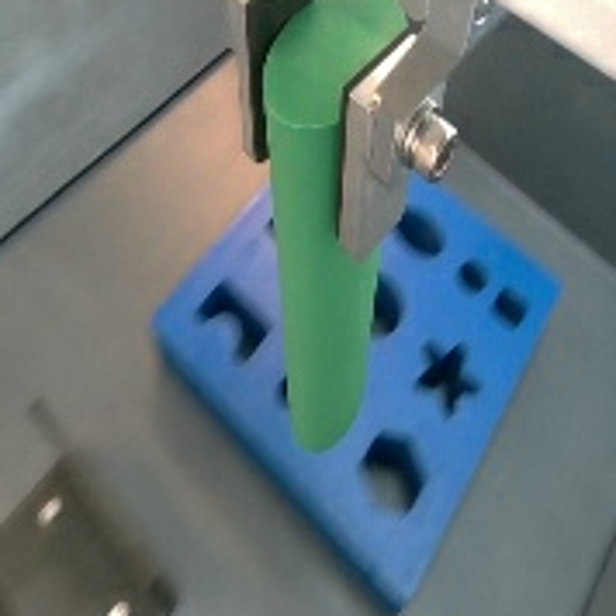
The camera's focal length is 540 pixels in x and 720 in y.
Between pixel (237, 496) and pixel (216, 441), what's the distance (centimeters)? Reply in plain English. -> roughly 4 cm
Say the depth of pixel (237, 496). Measure in centimeters. Reply in plain English. -> 40 cm.
How far is pixel (392, 500) away from pixel (12, 389) (centimeters)? Reply in plain English. -> Best guess: 30 cm.
Give the 3D distance separating pixel (195, 285) and pixel (67, 226). Measure in centimeters. Reply in plain English. -> Around 16 cm, point to point.
Tell me the distance between the camera and pixel (392, 500). Measure in centimeters. Reply in plain English. -> I'd estimate 40 cm.
Give me the range from the camera to pixel (122, 555). Measure in centimeters. Reply in plain English. -> Maybe 38 cm.
What is the depth value of pixel (195, 285) (centimeters)? Reply in plain English. -> Roughly 41 cm from the viewpoint.
Pixel (67, 226) closer than pixel (216, 441)? -> nope
